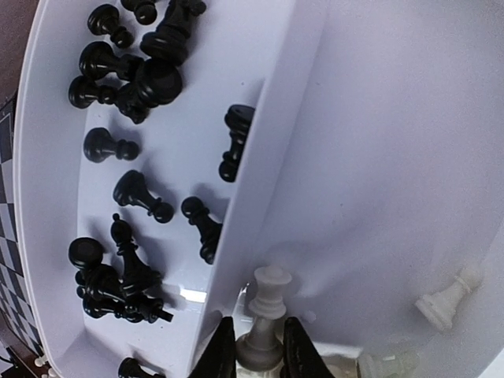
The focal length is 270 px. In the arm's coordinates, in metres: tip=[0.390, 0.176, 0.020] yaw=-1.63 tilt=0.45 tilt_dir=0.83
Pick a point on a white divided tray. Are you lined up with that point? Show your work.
White divided tray: pixel (368, 189)
Going straight down, the gripper lands at: (260, 330)
Gap right in the picture ≈ 0.034 m
Gap up in the picture ≈ 0.055 m
Picture right, in the arm's axes = (cos(yaw), sin(yaw)) = (cos(-1.63), sin(-1.63)) = (-0.059, -0.998)
Picture up, in the arm's axes = (-sin(yaw), cos(yaw)) = (0.998, -0.059)
Move = gap right * picture right + gap up * picture up = 0.034 * (-0.059, -0.998) + 0.055 * (0.998, -0.059) = (0.053, -0.037) m
New position = tip + move = (0.390, 0.176) + (0.053, -0.037) = (0.443, 0.139) m
Distance to move = sqrt(0.053^2 + (-0.037)^2) = 0.065 m
Lined up (within 0.02 m)? 0.065 >= 0.02, so no
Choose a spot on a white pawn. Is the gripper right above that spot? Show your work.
White pawn: pixel (438, 307)
Going straight down, the gripper lands at: (260, 330)
Gap right in the picture ≈ 0.061 m
Gap up in the picture ≈ 0.020 m
Picture right, in the arm's axes = (cos(yaw), sin(yaw)) = (cos(-1.63), sin(-1.63)) = (-0.059, -0.998)
Picture up, in the arm's axes = (-sin(yaw), cos(yaw)) = (0.998, -0.059)
Move = gap right * picture right + gap up * picture up = 0.061 * (-0.059, -0.998) + 0.020 * (0.998, -0.059) = (0.016, -0.062) m
New position = tip + move = (0.390, 0.176) + (0.016, -0.062) = (0.406, 0.114) m
Distance to move = sqrt(0.016^2 + (-0.062)^2) = 0.064 m
Lined up (within 0.02 m)? 0.064 >= 0.02, so no
